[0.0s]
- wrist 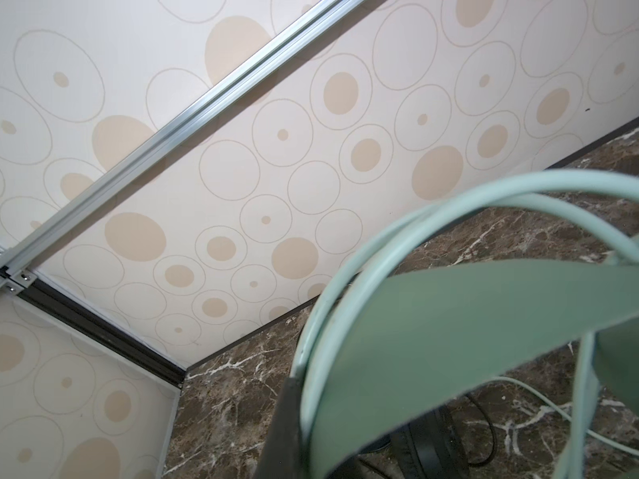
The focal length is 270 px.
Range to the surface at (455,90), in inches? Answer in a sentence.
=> I'd estimate 18.4 inches.
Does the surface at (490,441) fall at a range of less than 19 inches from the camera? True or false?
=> True.
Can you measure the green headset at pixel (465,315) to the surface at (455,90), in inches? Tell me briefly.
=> Straight line: 19.9 inches.
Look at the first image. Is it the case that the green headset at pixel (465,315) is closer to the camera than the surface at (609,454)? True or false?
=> True.
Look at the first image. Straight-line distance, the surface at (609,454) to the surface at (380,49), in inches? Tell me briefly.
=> ~20.7 inches
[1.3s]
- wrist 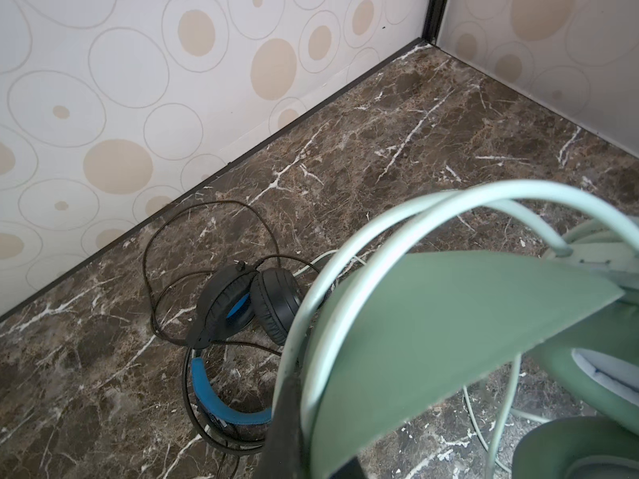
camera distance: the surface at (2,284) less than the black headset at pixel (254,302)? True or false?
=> False.
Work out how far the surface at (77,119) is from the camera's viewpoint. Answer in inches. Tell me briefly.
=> 14.9 inches, roughly.
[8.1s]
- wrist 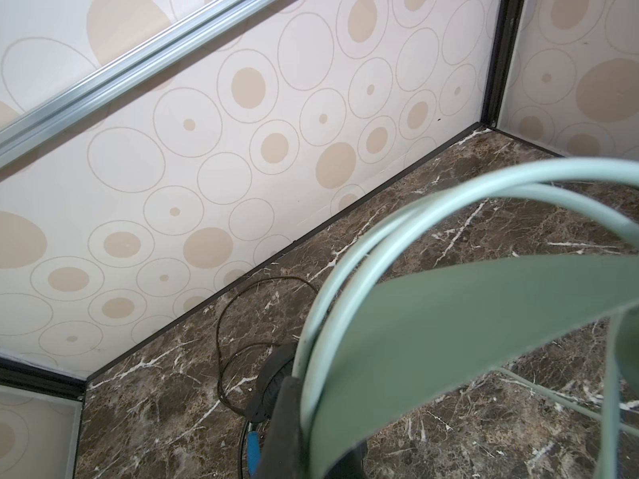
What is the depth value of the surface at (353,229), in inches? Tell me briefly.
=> 24.3 inches, roughly.
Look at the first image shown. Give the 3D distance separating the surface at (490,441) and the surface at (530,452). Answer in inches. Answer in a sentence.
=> I'd say 1.4 inches.
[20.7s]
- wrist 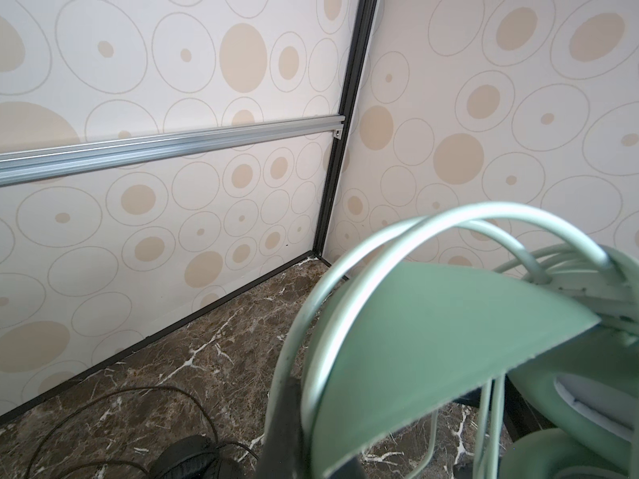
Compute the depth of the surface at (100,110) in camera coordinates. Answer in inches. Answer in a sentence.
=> I'd say 14.9 inches.
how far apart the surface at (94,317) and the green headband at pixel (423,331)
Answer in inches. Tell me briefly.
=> Somewhere around 26.6 inches.
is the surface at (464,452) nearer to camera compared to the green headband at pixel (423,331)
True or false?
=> False.
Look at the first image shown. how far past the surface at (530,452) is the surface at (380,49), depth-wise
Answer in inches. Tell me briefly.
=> About 4.3 inches.
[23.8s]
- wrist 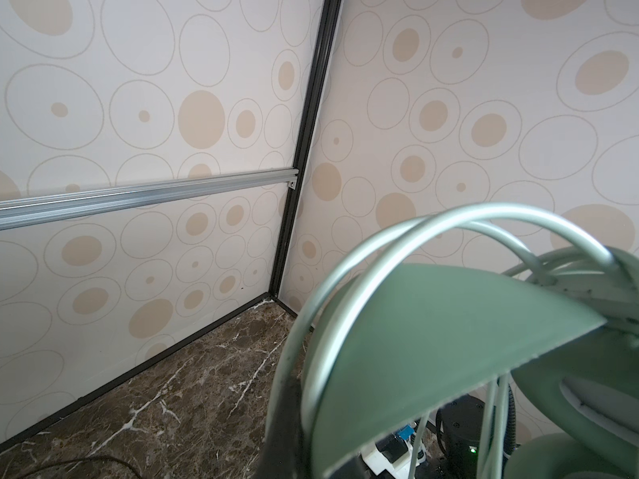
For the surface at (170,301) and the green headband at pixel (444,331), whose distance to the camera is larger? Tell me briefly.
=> the surface at (170,301)
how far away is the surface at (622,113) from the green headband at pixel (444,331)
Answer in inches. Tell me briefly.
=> 24.6 inches or so.
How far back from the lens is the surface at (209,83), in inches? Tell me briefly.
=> Estimated at 20.0 inches.
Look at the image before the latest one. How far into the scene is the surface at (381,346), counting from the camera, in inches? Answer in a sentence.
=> The camera is 3.0 inches from the surface at (381,346).
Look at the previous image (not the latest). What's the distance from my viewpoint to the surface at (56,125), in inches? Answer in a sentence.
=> Its depth is about 13.9 inches.
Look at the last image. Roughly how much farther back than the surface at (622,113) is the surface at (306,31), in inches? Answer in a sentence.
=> The surface at (306,31) is farther by 7.7 inches.
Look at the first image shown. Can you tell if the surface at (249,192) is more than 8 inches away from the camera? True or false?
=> True.
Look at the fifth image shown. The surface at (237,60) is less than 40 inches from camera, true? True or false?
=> True.
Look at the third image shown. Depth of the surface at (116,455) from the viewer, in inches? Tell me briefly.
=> Roughly 18.6 inches from the viewpoint.
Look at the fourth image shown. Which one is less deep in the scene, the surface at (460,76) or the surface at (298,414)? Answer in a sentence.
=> That's the surface at (298,414).
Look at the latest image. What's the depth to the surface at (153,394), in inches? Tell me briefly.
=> Roughly 23.2 inches from the viewpoint.
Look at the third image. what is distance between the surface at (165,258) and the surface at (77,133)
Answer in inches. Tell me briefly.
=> Best guess: 10.0 inches.
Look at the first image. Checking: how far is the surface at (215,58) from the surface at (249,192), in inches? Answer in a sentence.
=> The distance is about 7.9 inches.
